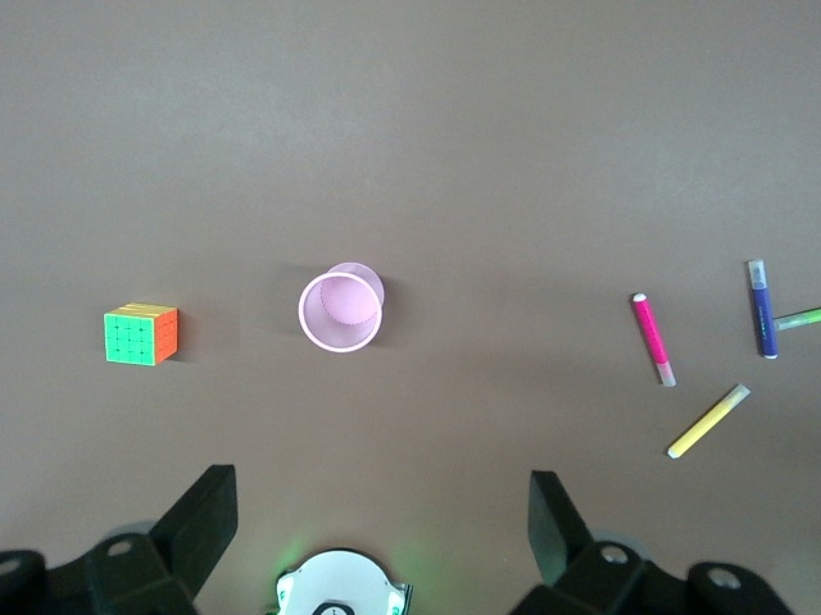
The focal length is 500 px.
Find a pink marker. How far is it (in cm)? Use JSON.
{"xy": [645, 317], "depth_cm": 62.3}
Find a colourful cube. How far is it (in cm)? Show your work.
Location: (141, 329)
Edge pixels: (141, 304), (141, 364)
Size in pixels = 364 − 304 = 60 px
Real size ≈ 7.7 cm
Distance = focal length × real size ÷ size in pixels = 500 × 7.7 ÷ 60 = 64.2 cm
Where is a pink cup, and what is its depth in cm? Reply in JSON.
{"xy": [340, 304], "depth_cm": 62.8}
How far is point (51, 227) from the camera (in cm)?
62.6
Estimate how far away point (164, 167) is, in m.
0.60
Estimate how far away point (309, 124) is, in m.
0.59
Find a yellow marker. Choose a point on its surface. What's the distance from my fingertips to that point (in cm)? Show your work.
Where the fingertips would meet: at (382, 500), depth ≈ 16.4 cm
Yellow marker: at (734, 397), depth ≈ 64.8 cm
Forward = object depth − fingertip depth = 64.8 − 16.4 = 48.4 cm
Right of the fingertips ≈ 43.2 cm
Down from the fingertips ≈ 4.9 cm
Straight-line distance = √(forward² + right² + down²) = √(48.4² + 43.2² + 4.9²) = 65.1 cm
